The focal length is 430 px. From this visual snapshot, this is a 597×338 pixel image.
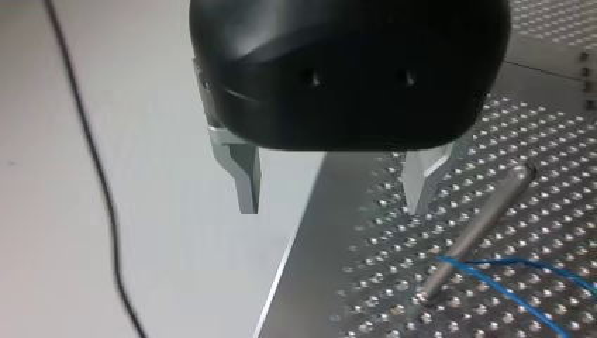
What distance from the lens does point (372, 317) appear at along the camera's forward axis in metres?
0.318

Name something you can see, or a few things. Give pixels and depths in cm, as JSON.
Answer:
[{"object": "plain post", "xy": [479, 226], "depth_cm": 24.3}]

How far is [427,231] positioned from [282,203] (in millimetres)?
126

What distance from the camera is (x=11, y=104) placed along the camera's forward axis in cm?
42.0

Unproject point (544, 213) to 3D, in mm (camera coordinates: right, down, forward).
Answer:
(218, 28, 388)

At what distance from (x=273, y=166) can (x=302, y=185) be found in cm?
3.3

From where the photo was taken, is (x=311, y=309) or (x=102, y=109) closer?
(x=311, y=309)

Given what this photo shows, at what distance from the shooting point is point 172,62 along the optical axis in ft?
1.558

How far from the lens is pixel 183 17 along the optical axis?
0.521m

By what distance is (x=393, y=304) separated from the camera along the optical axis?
32.4cm

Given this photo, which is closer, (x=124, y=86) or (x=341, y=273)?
(x=341, y=273)

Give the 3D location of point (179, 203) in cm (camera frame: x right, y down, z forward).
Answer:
(-10.6, 1.8, 36.5)

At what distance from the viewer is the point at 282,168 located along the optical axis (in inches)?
15.61

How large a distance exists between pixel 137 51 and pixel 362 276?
35.1cm

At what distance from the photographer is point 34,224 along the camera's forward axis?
0.345 m

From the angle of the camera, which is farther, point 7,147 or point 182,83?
point 182,83

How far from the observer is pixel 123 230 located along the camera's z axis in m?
0.346

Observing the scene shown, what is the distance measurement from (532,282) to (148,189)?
0.329 m
